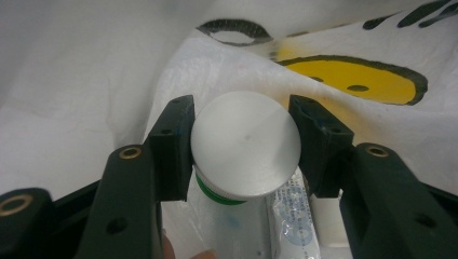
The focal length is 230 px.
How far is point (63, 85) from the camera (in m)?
0.187
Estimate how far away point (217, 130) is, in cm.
9.5
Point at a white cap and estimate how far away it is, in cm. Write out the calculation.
Position in the image: (245, 138)
Opposite edges: (232, 91), (258, 195)
Size in the image = sqrt((258 - 232)**2 + (195 - 91)**2) = 107 px
True size ~ 4.5 cm
Depth = focal length * true size / size in the image = 230 * 4.5 / 107 = 9.7 cm
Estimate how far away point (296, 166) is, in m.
0.092
